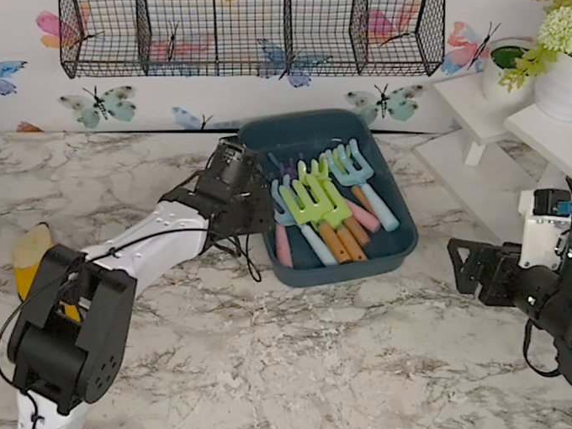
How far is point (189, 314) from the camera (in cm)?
100.5
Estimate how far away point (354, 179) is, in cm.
114.3
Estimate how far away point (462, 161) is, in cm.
118.4
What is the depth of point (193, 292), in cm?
103.0
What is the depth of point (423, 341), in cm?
97.7
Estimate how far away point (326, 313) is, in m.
1.007
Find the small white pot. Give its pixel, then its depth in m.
(498, 55), 1.042 m
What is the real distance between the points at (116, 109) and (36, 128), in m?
0.173
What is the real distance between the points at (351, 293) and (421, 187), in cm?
27.6
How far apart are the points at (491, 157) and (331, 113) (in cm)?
31.2
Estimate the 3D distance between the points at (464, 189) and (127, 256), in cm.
75.5
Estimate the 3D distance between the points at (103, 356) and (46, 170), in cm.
70.3
